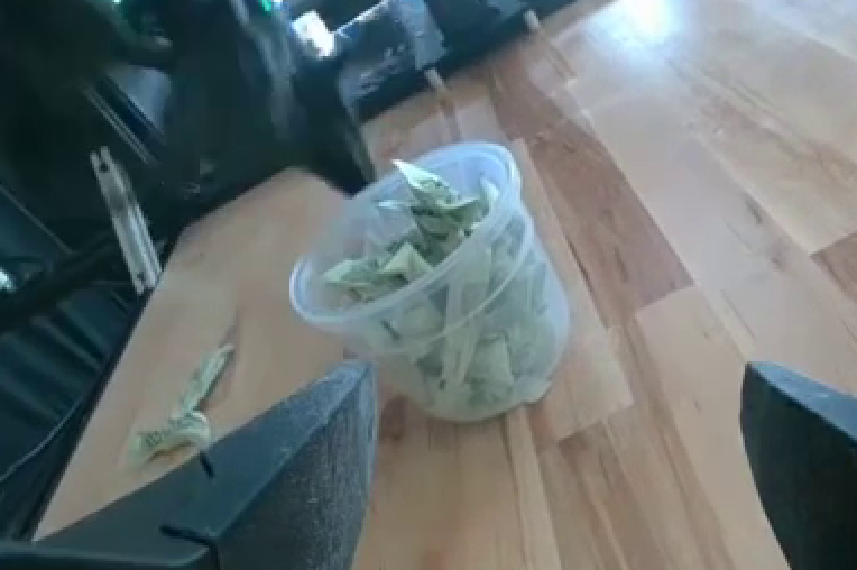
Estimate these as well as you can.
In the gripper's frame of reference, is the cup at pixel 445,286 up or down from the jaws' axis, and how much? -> 43 millimeters down
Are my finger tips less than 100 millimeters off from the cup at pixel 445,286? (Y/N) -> N
